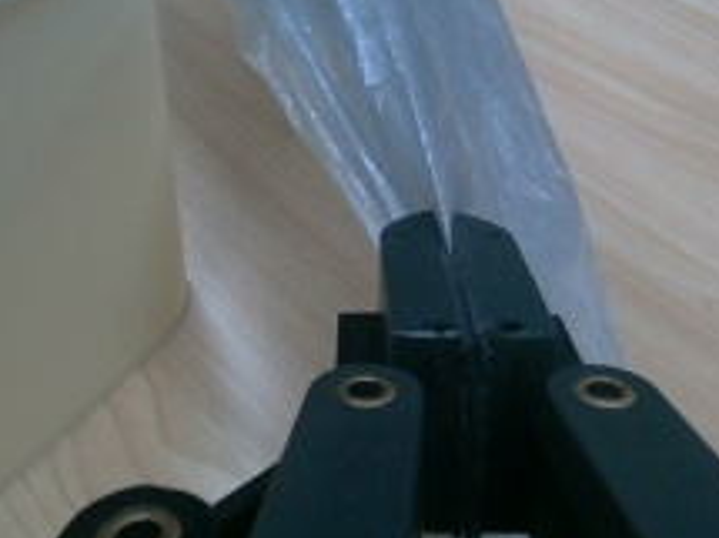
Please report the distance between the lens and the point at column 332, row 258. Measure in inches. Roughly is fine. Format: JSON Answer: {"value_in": 10}
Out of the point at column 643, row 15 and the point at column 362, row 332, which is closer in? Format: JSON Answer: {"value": "point at column 362, row 332"}
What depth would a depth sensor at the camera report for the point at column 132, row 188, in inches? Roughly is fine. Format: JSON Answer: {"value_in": 7}
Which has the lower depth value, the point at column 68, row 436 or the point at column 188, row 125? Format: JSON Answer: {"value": "point at column 68, row 436"}
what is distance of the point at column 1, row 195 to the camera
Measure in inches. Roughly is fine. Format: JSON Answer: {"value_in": 6}
